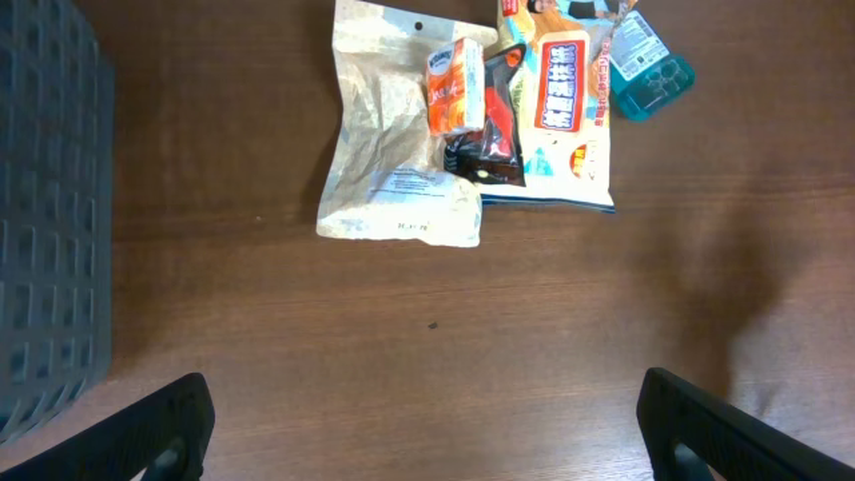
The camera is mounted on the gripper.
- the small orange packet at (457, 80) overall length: 3.0in
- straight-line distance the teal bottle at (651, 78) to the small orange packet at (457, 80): 8.0in
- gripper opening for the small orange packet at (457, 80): 2.0in
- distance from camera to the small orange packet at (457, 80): 14.4in
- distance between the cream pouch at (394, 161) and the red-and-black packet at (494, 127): 3.8in
